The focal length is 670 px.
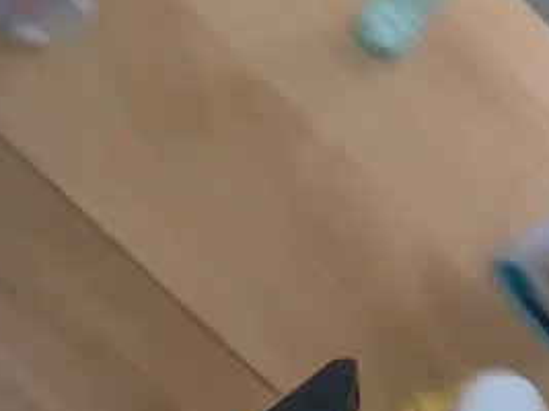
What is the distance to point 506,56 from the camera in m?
0.281

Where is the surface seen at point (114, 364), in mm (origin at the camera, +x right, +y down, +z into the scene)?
(-81, 84, 363)

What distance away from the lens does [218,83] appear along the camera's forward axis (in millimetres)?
256

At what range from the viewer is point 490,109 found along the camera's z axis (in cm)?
27.2

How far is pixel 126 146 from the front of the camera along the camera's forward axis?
0.243 metres

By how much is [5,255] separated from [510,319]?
0.260 metres

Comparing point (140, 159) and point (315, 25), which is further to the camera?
point (315, 25)

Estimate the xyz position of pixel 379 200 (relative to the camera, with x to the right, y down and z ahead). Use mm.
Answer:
(40, -2, 252)

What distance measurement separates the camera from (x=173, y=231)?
23.7cm

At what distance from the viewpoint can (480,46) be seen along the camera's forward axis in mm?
280

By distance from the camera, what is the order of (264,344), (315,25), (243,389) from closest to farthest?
1. (264,344)
2. (315,25)
3. (243,389)

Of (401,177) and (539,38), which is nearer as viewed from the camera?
(401,177)

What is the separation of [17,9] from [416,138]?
14.4 centimetres

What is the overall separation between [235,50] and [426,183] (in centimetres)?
8.7

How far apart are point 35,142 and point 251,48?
8.3 centimetres

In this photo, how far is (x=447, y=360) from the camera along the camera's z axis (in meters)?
0.235

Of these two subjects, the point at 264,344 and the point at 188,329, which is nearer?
the point at 264,344

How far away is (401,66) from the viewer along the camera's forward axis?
0.889ft

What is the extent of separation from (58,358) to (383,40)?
0.230 metres

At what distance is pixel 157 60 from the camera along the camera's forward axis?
0.255m

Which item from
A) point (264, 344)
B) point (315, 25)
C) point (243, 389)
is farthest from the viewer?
point (243, 389)

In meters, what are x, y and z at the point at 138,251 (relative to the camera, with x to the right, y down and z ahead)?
(-0.043, 0.016, 0.233)

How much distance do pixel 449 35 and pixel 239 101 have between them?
0.095 metres
